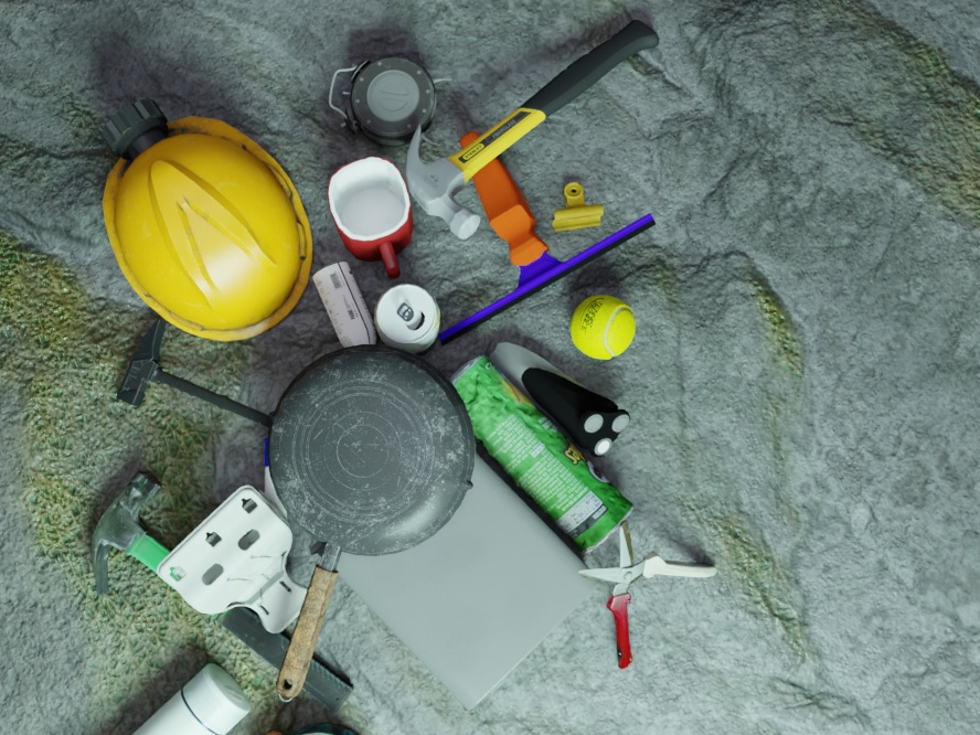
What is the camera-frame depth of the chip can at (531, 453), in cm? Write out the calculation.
Opposite edges: (456, 373), (612, 533)
Actual size across the line of sight ≈ 22.8 cm
Size in pixels = √((612 − 456)² + (533 − 373)²) = 223 px
Focal length ≈ 1010 px
Depth = focal length × actual size / size in pixels = 1010 × 22.8 / 223 = 103.3 cm
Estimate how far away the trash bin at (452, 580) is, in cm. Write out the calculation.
Opposite edges: (340, 556), (481, 701)
Actual size across the line of sight ≈ 20.3 cm
Size in pixels = √((481 − 340)² + (701 − 556)²) = 202 px
Depth = focal length × actual size / size in pixels = 1010 × 20.3 / 202 = 101.5 cm
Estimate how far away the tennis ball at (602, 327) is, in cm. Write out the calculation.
Opposite edges: (569, 327), (636, 327)
Actual size across the line of sight ≈ 6.9 cm
Size in pixels = 636 − 569 = 67 px
Depth = focal length × actual size / size in pixels = 1010 × 6.9 / 67 = 104.0 cm
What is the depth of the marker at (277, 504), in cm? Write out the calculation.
Opposite edges: (263, 440), (290, 548)
Actual size across the line of sight ≈ 11.8 cm
Size in pixels = √((290 − 263)² + (548 − 440)²) = 111 px
Depth = focal length × actual size / size in pixels = 1010 × 11.8 / 111 = 107.4 cm
